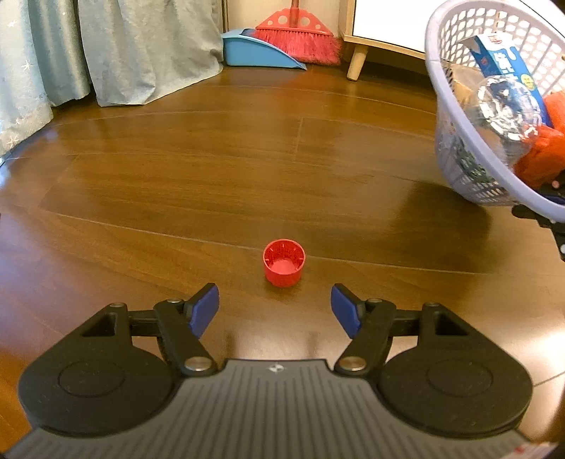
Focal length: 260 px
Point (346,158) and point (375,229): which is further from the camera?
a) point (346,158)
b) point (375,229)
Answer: a
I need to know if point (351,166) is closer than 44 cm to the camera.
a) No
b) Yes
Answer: b
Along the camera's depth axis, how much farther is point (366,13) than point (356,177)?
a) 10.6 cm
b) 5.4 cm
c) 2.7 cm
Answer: a
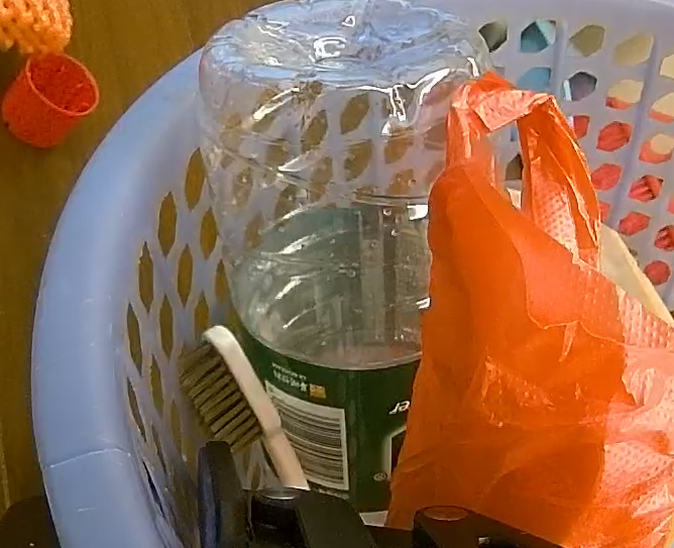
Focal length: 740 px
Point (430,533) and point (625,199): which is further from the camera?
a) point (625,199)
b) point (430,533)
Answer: a
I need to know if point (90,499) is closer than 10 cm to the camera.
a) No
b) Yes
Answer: b
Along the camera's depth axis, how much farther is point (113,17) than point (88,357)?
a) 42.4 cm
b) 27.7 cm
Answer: b
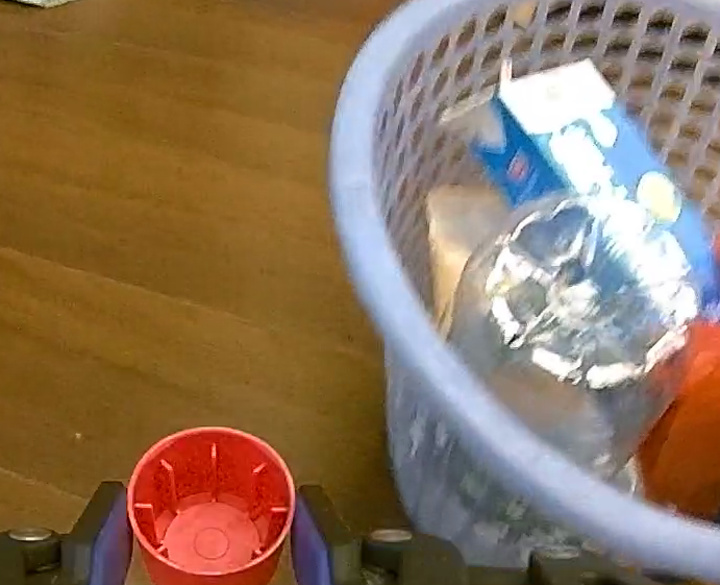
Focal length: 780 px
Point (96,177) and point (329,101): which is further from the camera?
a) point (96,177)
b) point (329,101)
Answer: b
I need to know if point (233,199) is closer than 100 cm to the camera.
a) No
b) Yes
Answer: b
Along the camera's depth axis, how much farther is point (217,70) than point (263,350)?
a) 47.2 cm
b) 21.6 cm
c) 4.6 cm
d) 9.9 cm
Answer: b
